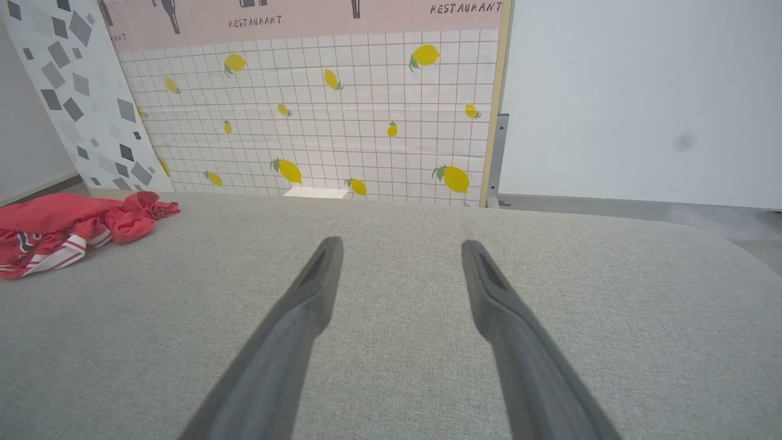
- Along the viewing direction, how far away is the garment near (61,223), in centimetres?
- I'd estimate 36.9 centimetres.
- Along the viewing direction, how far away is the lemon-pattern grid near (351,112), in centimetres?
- I'd estimate 92.3 centimetres.
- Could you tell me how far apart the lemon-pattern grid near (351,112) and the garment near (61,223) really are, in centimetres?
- ~71.3 centimetres
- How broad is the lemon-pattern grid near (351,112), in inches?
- I'd say 18.2 inches.
